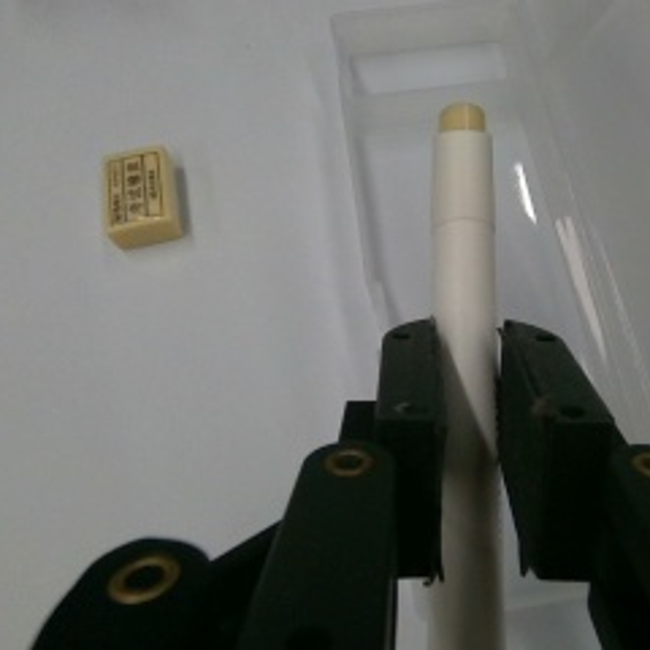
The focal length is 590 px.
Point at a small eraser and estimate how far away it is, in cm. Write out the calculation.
Position in the image: (147, 199)
Edge pixels: (135, 151), (146, 245)
Span in the image = sqrt((146 - 135)**2 + (245 - 151)**2) = 95 px
True span ~ 3.4 cm
Depth = focal length * true span / span in the image = 590 * 3.4 / 95 = 21.1 cm
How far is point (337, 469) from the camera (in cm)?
6.7
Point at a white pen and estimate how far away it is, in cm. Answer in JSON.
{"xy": [464, 255], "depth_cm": 9.1}
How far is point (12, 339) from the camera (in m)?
0.20
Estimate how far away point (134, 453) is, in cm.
18.0
